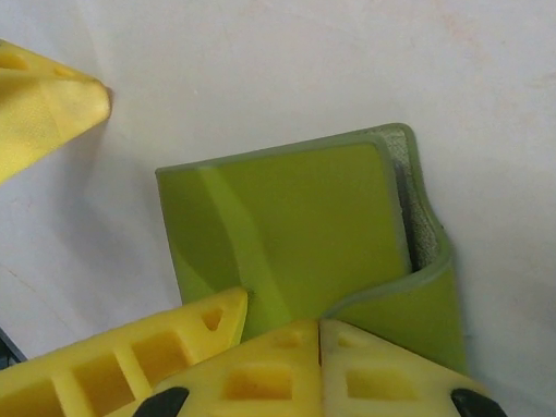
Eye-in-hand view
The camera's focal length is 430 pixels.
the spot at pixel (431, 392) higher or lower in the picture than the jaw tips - lower
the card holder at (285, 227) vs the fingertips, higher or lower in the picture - higher
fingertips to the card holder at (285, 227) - 2.7 centimeters
